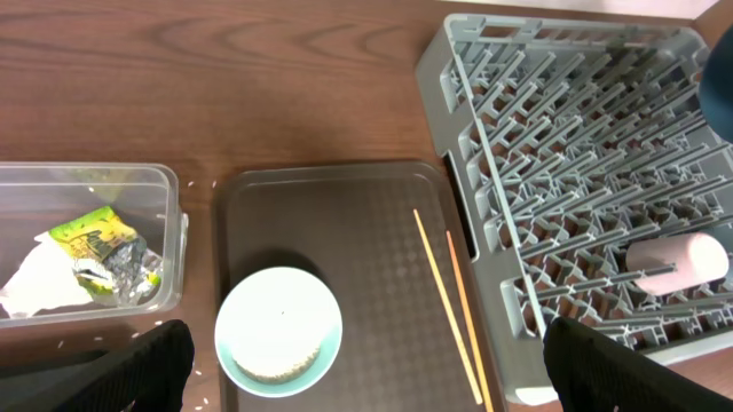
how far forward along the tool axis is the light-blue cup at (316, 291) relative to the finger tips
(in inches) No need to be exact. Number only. 9
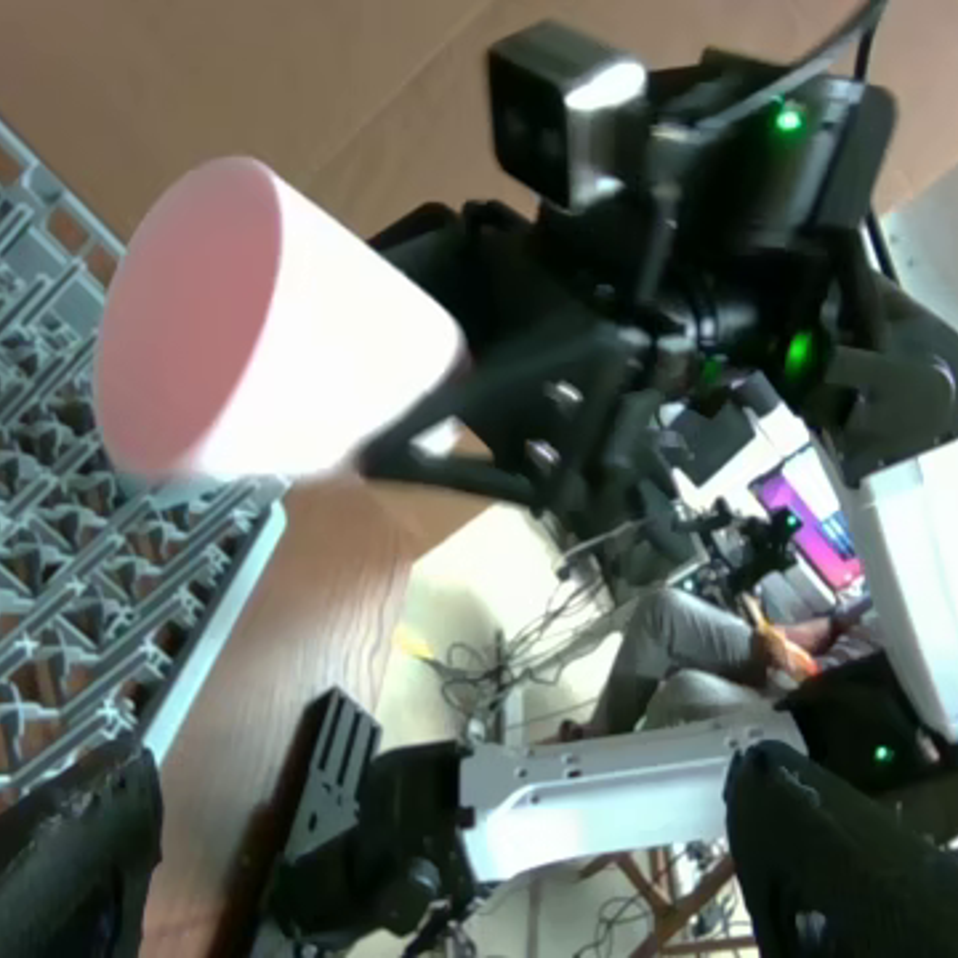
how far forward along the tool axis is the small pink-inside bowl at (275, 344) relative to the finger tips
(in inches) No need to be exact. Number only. 4
